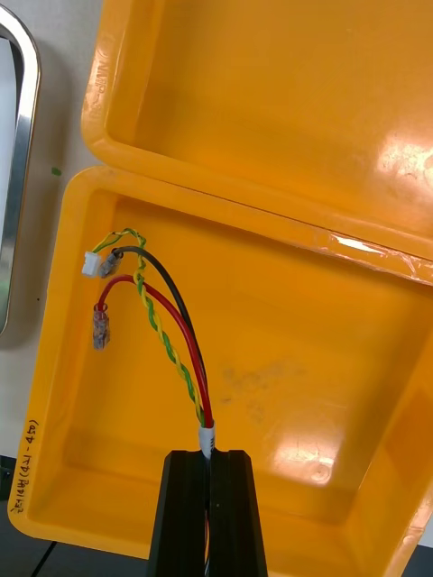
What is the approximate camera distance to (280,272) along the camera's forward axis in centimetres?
30.8

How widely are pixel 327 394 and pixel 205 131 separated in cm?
25.9

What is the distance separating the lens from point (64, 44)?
26.5 cm

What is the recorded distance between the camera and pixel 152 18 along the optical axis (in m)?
0.248

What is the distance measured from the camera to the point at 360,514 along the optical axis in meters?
0.353

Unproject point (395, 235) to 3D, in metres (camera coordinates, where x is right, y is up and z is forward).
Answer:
(0.126, 0.035, 0.238)

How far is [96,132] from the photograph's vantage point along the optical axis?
220 millimetres

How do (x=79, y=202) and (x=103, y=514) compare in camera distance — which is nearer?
(x=79, y=202)

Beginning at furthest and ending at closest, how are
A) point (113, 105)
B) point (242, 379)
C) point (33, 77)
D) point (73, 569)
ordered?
point (73, 569)
point (242, 379)
point (33, 77)
point (113, 105)

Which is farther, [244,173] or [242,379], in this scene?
[242,379]

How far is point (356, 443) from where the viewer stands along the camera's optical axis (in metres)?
0.351

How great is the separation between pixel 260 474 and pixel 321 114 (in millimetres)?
338

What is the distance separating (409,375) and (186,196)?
268 mm

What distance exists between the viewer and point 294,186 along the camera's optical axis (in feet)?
0.952

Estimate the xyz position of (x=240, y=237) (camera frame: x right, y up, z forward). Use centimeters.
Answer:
(2.7, 4.3, 30.1)

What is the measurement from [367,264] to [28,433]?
279mm

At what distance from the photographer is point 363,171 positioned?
288 mm

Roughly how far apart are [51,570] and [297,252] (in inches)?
18.20

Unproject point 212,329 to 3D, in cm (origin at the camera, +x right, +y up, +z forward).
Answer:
(0.3, -3.7, 32.0)

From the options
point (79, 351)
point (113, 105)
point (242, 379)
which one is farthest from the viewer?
point (242, 379)

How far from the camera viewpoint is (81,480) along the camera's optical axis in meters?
0.340

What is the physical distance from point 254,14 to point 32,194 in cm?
22.0

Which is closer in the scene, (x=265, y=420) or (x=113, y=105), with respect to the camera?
(x=113, y=105)
